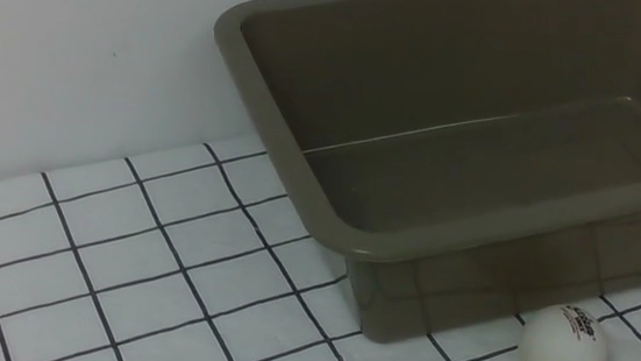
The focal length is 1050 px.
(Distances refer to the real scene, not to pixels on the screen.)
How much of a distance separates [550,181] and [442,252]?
0.206 metres

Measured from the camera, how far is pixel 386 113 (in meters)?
0.646

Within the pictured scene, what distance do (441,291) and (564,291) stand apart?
77 mm

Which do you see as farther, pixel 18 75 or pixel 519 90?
pixel 519 90

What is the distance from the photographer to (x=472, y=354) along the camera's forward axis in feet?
1.653

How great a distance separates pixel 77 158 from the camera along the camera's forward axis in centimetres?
62.5

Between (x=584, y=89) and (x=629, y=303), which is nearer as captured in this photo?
(x=629, y=303)

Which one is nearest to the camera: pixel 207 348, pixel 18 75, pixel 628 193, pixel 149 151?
pixel 628 193

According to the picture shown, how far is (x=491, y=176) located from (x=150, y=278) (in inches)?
8.34

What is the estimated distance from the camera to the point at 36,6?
1.851 feet

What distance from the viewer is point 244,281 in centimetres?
54.4

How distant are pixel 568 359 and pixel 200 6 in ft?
0.933

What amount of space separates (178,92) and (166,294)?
0.141m

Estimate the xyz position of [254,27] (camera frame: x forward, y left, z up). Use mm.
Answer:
(586, 36, 84)

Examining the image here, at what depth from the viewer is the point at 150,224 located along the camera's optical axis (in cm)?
58.1

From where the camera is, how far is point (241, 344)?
0.508 m

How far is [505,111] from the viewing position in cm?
67.5

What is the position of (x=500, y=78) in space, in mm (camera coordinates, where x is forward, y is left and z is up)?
(662, -113, 64)

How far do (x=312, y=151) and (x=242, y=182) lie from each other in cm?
5.2

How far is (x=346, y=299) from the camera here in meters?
0.534

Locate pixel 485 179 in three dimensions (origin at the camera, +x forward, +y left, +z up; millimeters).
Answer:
(618, -97, 0)

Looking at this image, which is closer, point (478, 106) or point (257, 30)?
point (257, 30)

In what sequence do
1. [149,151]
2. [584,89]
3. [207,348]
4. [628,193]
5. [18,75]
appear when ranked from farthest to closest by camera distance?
[584,89] → [149,151] → [18,75] → [207,348] → [628,193]
